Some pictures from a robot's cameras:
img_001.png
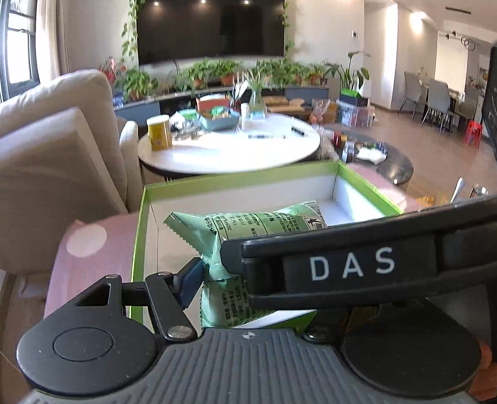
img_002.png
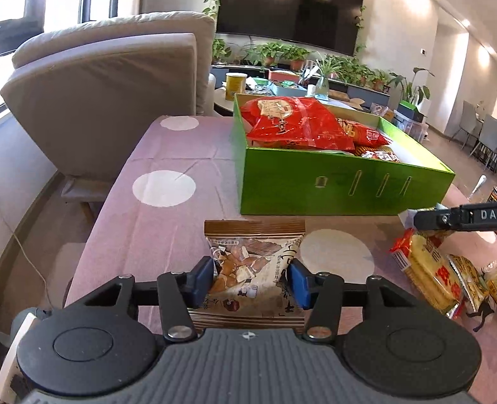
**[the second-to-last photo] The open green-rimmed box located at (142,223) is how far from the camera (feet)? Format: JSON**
{"value_ft": 0.7}

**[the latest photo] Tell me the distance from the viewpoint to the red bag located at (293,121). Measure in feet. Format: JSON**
{"value_ft": 0.8}

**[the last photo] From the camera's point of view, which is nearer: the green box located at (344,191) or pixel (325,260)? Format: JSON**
{"value": "pixel (325,260)"}

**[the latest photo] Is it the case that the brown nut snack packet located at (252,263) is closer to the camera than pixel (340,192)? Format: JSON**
{"value": true}

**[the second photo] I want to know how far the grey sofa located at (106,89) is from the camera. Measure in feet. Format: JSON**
{"value_ft": 1.4}

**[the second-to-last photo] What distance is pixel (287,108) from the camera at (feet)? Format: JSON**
{"value_ft": 7.2}

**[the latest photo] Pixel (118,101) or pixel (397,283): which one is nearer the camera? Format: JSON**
{"value": "pixel (397,283)"}

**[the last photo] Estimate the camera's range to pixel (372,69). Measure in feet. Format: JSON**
{"value_ft": 7.7}

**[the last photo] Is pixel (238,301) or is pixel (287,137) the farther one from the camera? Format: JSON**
{"value": "pixel (287,137)"}

